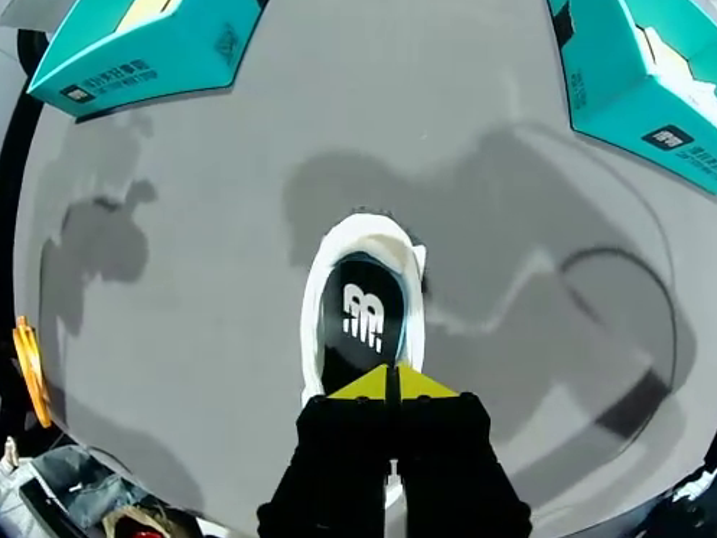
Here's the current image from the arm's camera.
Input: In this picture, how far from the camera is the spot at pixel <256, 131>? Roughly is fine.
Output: ~29cm
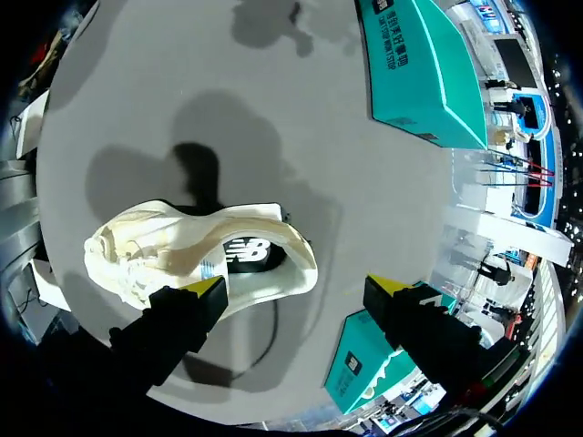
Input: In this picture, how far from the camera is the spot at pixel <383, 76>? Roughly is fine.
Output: ~24cm
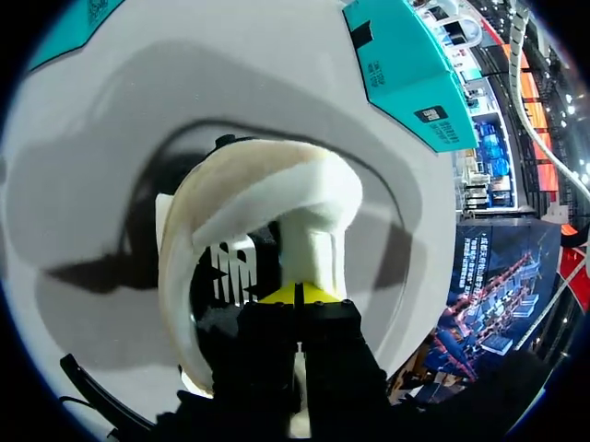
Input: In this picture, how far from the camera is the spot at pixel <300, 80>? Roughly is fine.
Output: ~19cm
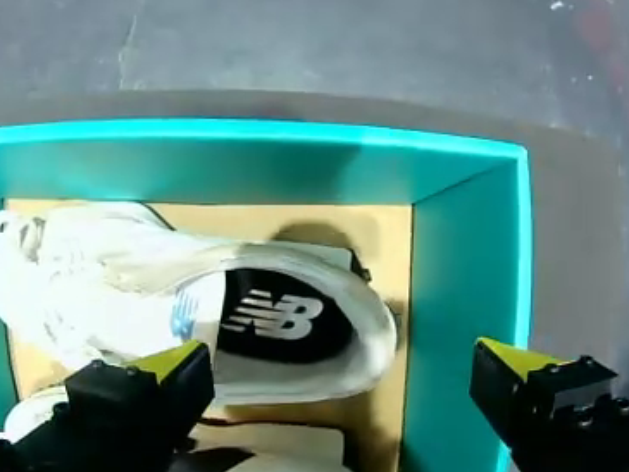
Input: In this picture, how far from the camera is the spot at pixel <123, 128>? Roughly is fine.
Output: ~13cm
